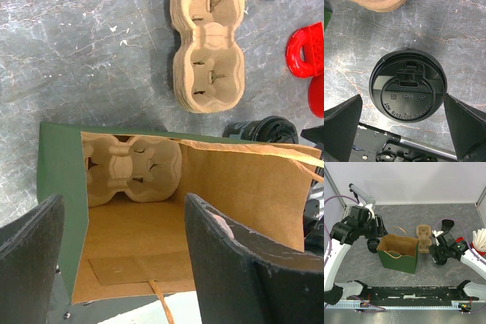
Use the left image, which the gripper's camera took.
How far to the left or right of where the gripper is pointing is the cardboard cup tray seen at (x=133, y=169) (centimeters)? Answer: right: 1.3 centimeters
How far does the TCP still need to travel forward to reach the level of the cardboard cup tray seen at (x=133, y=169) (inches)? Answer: 7.8 inches
